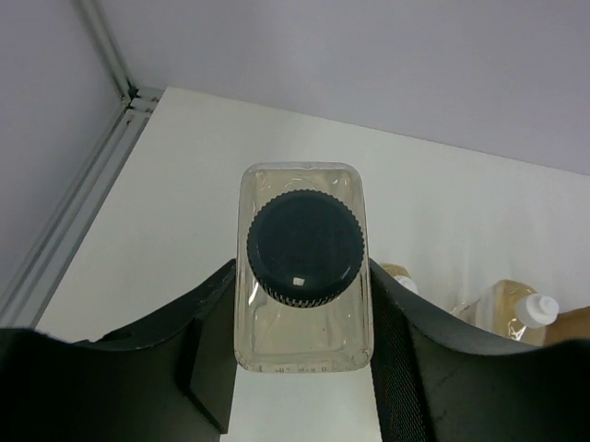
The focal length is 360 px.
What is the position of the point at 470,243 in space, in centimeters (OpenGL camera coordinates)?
(27.5, -3.6, -57.8)

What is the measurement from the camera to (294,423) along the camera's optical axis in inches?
17.40

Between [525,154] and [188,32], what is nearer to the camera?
[188,32]

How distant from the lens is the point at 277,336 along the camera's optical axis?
0.367ft

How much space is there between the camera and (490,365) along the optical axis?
4.4 cm

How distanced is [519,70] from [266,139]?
40.5 cm

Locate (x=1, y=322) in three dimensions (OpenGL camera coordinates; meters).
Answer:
(-0.408, -0.139, -0.488)

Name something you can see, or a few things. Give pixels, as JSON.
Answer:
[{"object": "clear bottle", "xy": [302, 322]}]

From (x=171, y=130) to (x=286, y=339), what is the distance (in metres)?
0.610

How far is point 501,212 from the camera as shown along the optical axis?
0.610 meters

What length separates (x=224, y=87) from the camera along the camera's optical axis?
0.665 meters

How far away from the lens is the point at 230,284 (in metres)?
0.118

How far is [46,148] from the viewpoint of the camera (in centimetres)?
55.0

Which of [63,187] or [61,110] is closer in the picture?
[61,110]

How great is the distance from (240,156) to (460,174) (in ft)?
1.289

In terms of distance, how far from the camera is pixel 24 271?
1.749ft

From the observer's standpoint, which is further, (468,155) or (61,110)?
(468,155)

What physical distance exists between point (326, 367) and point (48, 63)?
2.012 ft
